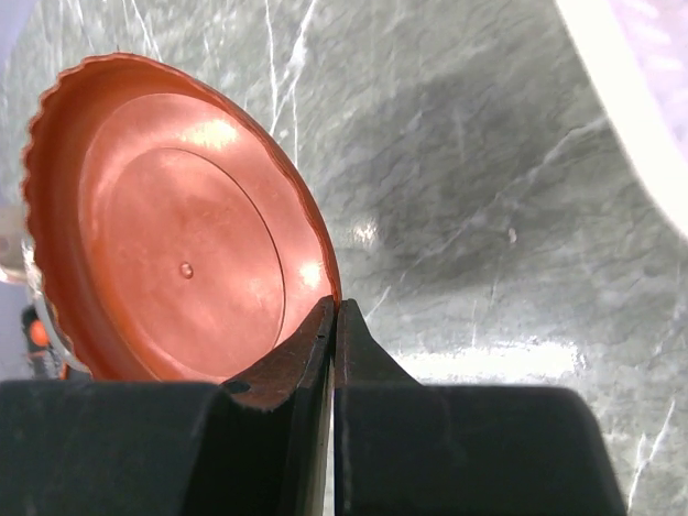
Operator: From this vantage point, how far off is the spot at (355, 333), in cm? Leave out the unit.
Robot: 10.6
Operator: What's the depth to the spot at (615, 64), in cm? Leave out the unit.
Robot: 10.9
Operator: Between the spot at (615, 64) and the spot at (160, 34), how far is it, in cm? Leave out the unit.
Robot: 39.5
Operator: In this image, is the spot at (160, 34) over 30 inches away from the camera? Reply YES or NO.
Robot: NO
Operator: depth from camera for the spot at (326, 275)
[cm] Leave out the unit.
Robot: 14.9
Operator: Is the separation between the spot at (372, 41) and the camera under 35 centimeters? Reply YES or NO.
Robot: YES
